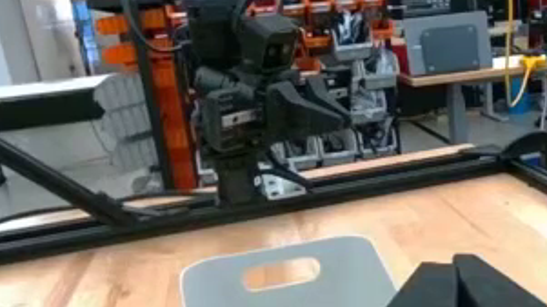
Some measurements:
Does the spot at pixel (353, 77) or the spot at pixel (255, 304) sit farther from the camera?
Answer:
The spot at pixel (353, 77)
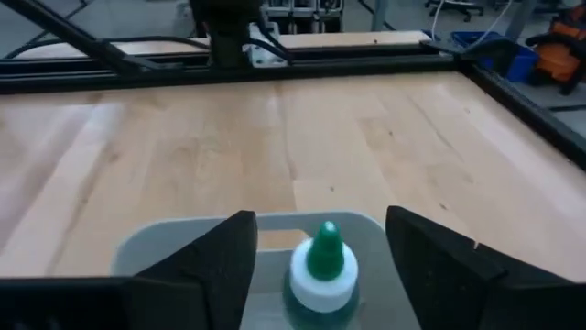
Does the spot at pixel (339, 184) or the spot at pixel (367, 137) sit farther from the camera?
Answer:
The spot at pixel (367, 137)
